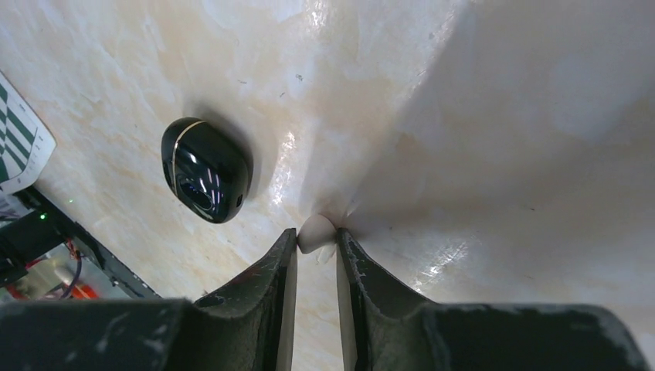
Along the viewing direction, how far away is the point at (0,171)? Close to 49.7 centimeters.
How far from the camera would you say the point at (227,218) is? It's roughly 16.7 centimeters from the lens.
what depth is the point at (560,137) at 8.2 centimeters, roughly.
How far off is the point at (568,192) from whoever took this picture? It's roughly 8.8 centimeters from the lens.
